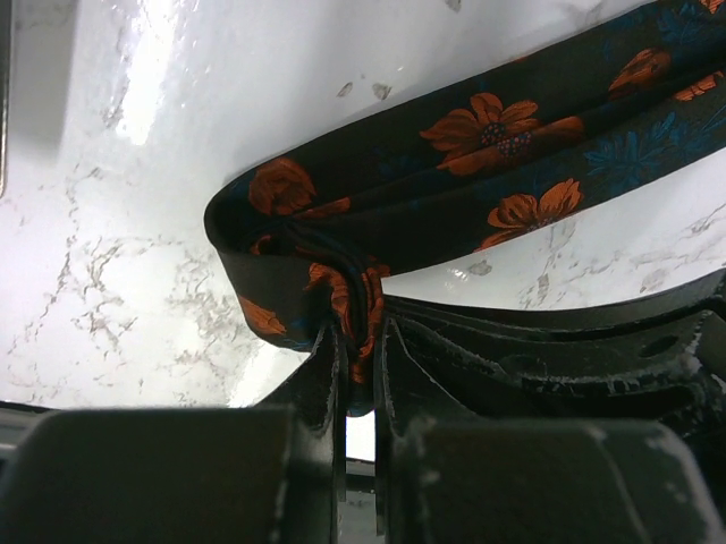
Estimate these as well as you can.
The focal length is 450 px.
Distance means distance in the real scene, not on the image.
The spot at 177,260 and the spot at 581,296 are 0.179 metres apart.
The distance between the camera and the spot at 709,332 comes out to 0.086 metres.
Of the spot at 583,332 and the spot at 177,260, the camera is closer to the spot at 583,332.
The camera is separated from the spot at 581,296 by 0.211 metres.
